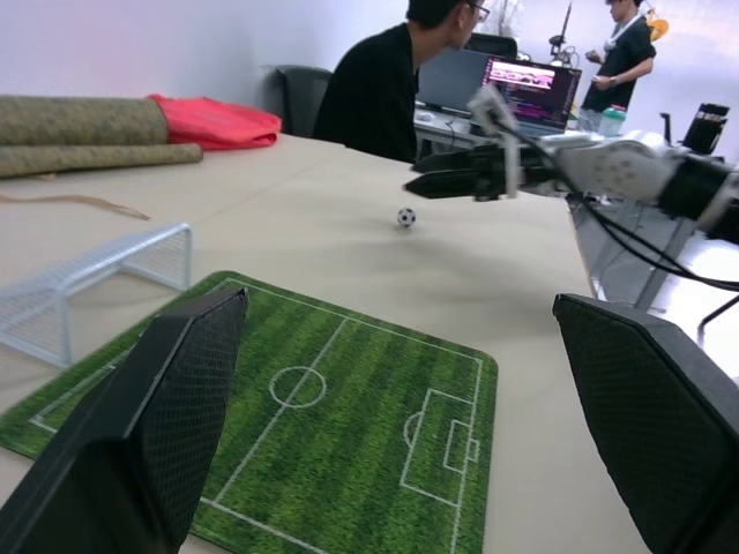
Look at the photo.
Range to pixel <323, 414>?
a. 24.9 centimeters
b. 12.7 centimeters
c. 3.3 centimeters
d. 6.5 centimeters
a.
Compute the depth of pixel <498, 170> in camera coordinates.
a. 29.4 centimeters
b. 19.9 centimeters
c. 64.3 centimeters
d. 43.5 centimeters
d.
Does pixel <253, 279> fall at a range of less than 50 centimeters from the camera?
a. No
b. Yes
b.
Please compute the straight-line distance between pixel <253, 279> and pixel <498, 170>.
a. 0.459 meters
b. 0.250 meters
b.
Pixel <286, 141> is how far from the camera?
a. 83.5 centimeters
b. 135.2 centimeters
a.
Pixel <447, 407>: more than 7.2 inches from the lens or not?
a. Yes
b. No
a.
